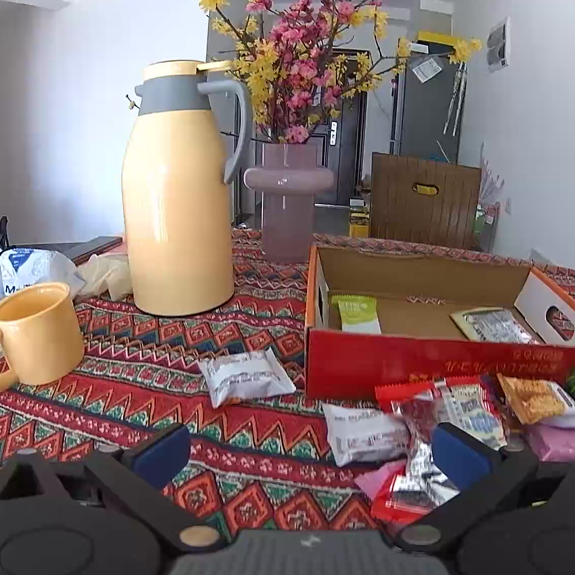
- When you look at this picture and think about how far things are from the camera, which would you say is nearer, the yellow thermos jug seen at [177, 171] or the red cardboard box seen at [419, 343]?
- Pretty sure it's the red cardboard box.
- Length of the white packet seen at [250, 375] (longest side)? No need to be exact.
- I'd guess 0.07 m.
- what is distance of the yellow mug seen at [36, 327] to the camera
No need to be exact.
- The yellow mug seen at [36, 327] sits about 0.29 m away.
